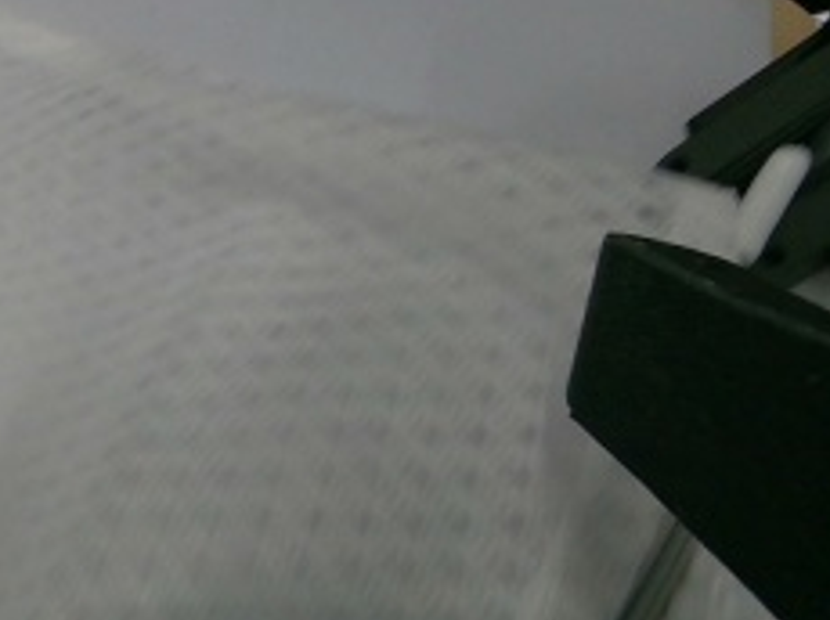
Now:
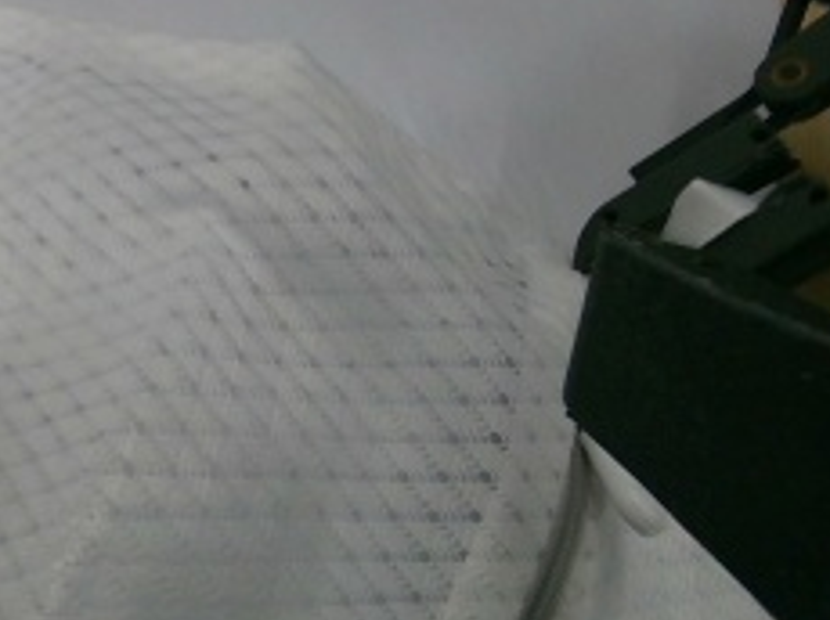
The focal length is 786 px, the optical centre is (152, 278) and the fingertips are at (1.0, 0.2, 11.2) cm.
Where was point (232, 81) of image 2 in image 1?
[250, 99]
